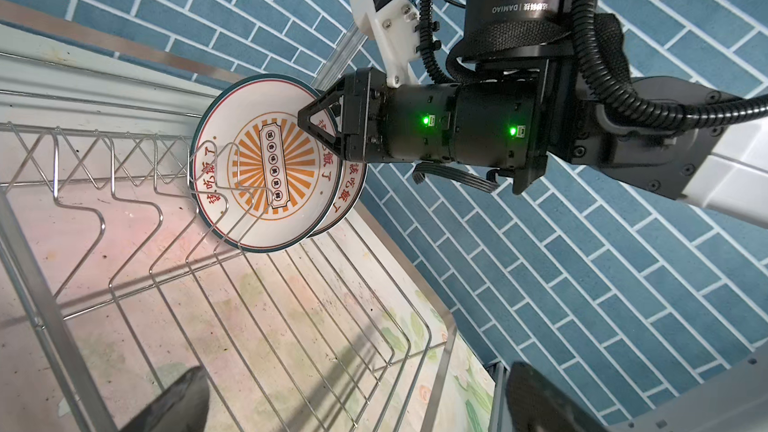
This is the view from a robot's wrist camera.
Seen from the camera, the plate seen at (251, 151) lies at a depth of 13.3 inches.
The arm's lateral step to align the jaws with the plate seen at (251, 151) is 4.4 inches left.
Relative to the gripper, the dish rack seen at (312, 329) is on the left.
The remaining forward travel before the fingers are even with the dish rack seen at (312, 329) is 7.8 inches.
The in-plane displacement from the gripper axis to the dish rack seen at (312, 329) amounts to 1.9 inches left and 7.9 inches down.
